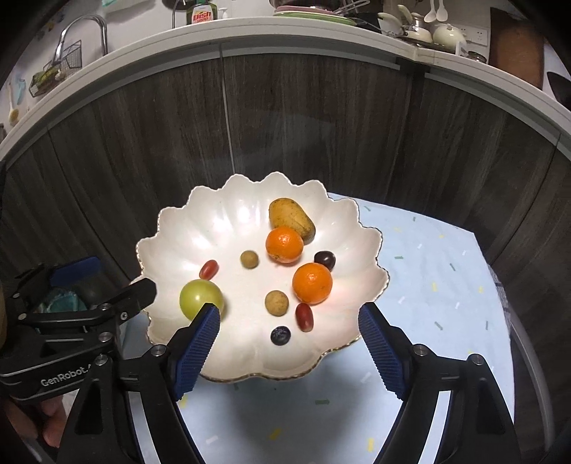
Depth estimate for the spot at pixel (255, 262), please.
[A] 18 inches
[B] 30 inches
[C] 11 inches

C

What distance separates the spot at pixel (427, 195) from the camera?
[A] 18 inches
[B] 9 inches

A

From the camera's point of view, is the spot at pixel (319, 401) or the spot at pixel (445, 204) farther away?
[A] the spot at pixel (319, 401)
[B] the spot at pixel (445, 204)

B

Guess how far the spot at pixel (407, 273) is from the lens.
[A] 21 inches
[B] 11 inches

B

